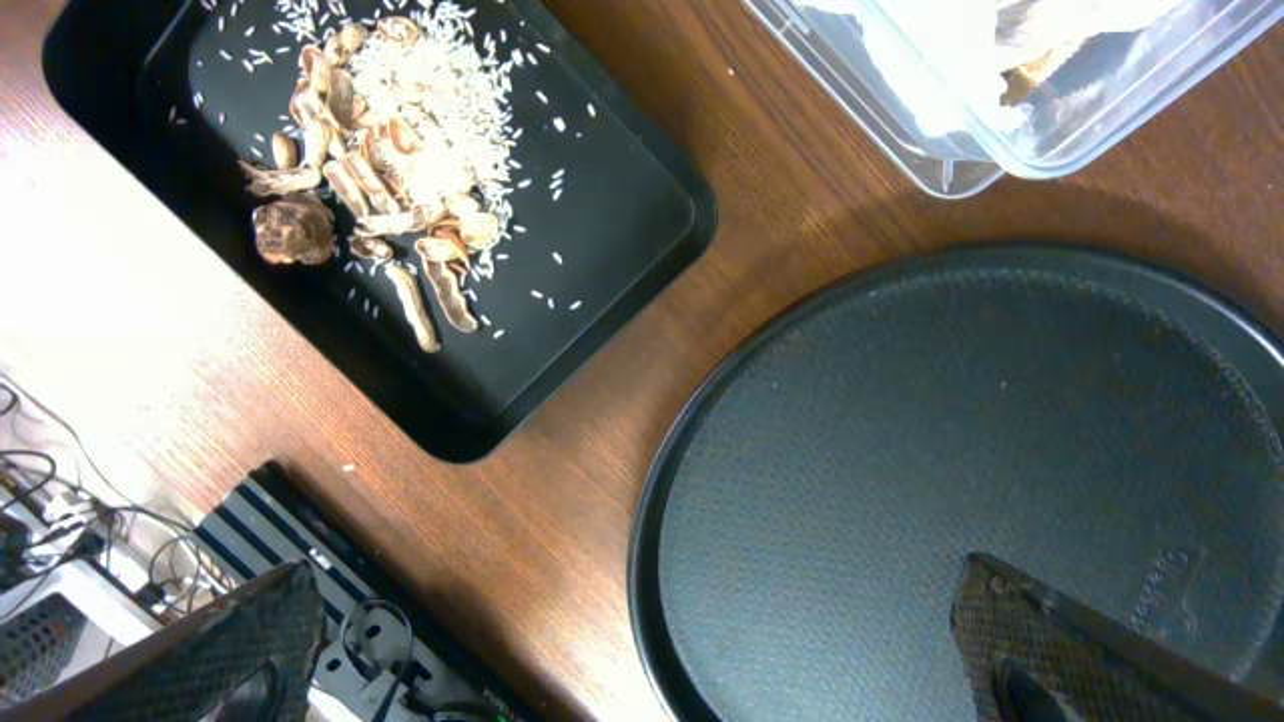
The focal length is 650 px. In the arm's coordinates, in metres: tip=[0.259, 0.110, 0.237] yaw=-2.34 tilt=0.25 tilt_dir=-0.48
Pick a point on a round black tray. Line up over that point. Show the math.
Round black tray: at (1046, 321)
Where the gripper would land: (677, 324)
Error right in the picture ~ 0.181 m
Error up in the picture ~ 0.006 m
Picture right, in the arm's axes = (cos(yaw), sin(yaw)) = (cos(-2.34), sin(-2.34)) = (-0.696, -0.718)
Picture up, in the arm's axes = (-sin(yaw), cos(yaw)) = (0.718, -0.696)
Move = error right * picture right + error up * picture up = 0.181 * (-0.696, -0.718) + 0.006 * (0.718, -0.696) = (-0.122, -0.134) m
New position = tip + move = (0.259, 0.110) + (-0.122, -0.134) = (0.137, -0.024) m
Length of the move = sqrt((-0.122)**2 + (-0.134)**2) = 0.181 m
Lined up already (within 0.02 m)? 0.181 >= 0.02, so no
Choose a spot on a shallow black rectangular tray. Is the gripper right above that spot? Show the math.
Shallow black rectangular tray: at (131, 49)
Where the gripper would land: (677, 324)
Error right in the picture ~ -0.269 m
Error up in the picture ~ 0.131 m
Picture right, in the arm's axes = (cos(yaw), sin(yaw)) = (cos(-2.34), sin(-2.34)) = (-0.696, -0.718)
Picture up, in the arm's axes = (-sin(yaw), cos(yaw)) = (0.718, -0.696)
Move = error right * picture right + error up * picture up = -0.269 * (-0.696, -0.718) + 0.131 * (0.718, -0.696) = (0.281, 0.102) m
New position = tip + move = (0.259, 0.110) + (0.281, 0.102) = (0.540, 0.212) m
Length of the move = sqrt(0.281**2 + 0.102**2) = 0.299 m
Lined up (within 0.02 m)? 0.299 >= 0.02, so no
